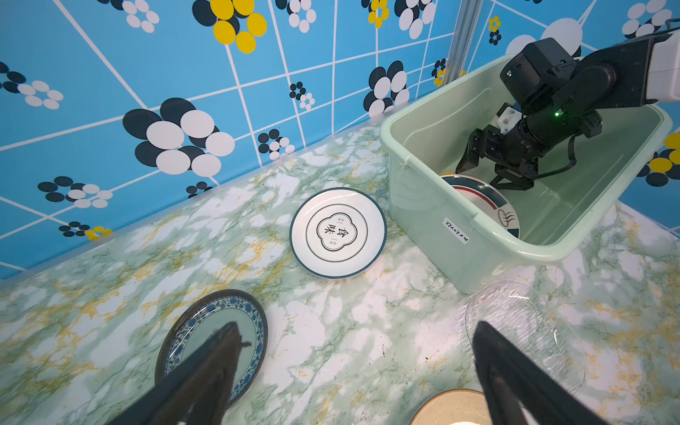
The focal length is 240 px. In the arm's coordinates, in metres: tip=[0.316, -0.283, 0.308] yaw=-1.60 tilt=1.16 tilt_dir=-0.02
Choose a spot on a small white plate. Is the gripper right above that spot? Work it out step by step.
Small white plate: pixel (338, 227)
Spot straight below the gripper: (358, 387)
Offset right in the picture ≈ -0.032 m
Offset up in the picture ≈ 0.232 m
Picture right, in the arm's axes = (cos(yaw), sin(yaw)) = (cos(-1.60), sin(-1.60)) = (-0.029, -1.000)
Picture up, in the arm's axes = (-sin(yaw), cos(yaw)) = (1.000, -0.029)
Move = offset right × picture right + offset up × picture up = -0.032 × (-0.029, -1.000) + 0.232 × (1.000, -0.029) = (0.233, 0.025) m
Goal = tip + move = (0.316, -0.283) + (0.233, 0.025) = (0.549, -0.258) m
Length of the move = √(0.233² + 0.025²) = 0.234 m
Lined up (within 0.02 m)? 0.234 ≥ 0.02, so no
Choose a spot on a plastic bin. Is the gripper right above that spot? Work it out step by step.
Plastic bin: pixel (426, 131)
Spot straight below the gripper: (358, 387)
Offset right in the picture ≈ 0.124 m
Offset up in the picture ≈ 0.318 m
Picture right, in the arm's axes = (cos(yaw), sin(yaw)) = (cos(-1.60), sin(-1.60)) = (-0.029, -1.000)
Picture up, in the arm's axes = (-sin(yaw), cos(yaw)) = (1.000, -0.029)
Move = offset right × picture right + offset up × picture up = 0.124 × (-0.029, -1.000) + 0.318 × (1.000, -0.029) = (0.314, -0.133) m
Goal = tip + move = (0.316, -0.283) + (0.314, -0.133) = (0.630, -0.416) m
Length of the move = √(0.314² + (-0.133)²) = 0.341 m
Lined up (within 0.02 m)? 0.341 ≥ 0.02, so no
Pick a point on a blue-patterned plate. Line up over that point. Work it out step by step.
Blue-patterned plate: pixel (227, 306)
Spot straight below the gripper: (358, 387)
Offset right in the picture ≈ -0.207 m
Offset up in the picture ≈ 0.100 m
Picture right, in the arm's axes = (cos(yaw), sin(yaw)) = (cos(-1.60), sin(-1.60)) = (-0.029, -1.000)
Picture up, in the arm's axes = (-sin(yaw), cos(yaw)) = (1.000, -0.029)
Move = offset right × picture right + offset up × picture up = -0.207 × (-0.029, -1.000) + 0.100 × (1.000, -0.029) = (0.106, 0.204) m
Goal = tip + move = (0.316, -0.283) + (0.106, 0.204) = (0.422, -0.079) m
Length of the move = √(0.106² + 0.204²) = 0.230 m
Already lined up (within 0.02 m)? 0.230 ≥ 0.02, so no
